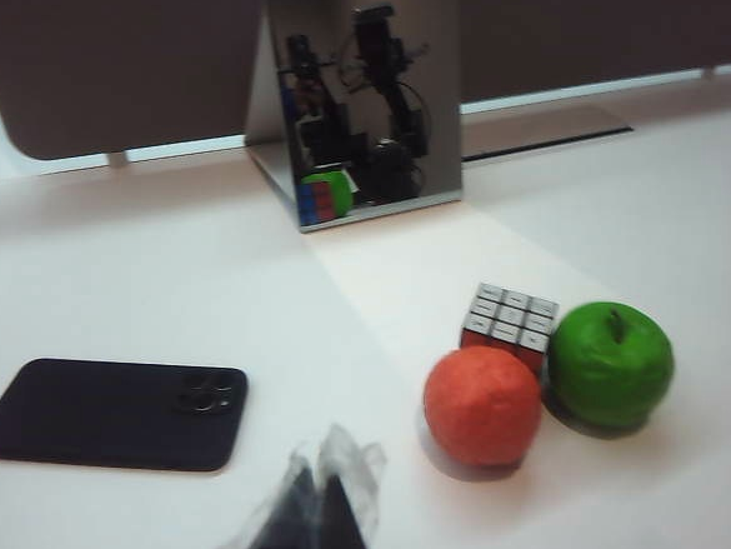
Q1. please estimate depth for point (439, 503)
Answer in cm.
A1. 34.9

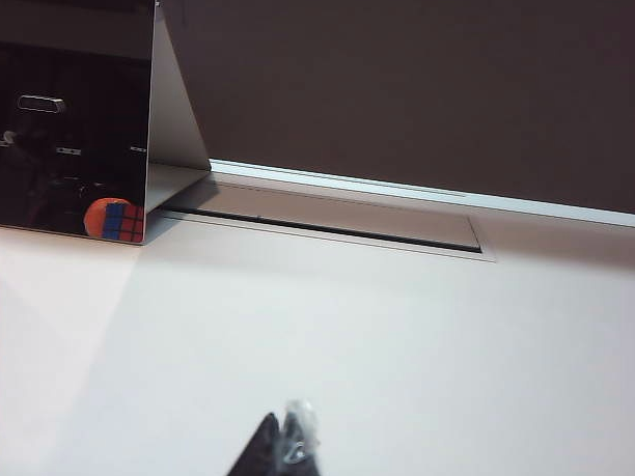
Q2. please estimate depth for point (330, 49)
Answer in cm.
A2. 55.2

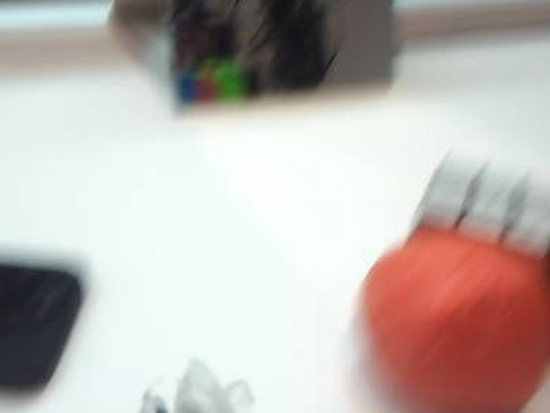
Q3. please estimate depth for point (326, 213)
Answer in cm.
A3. 38.4

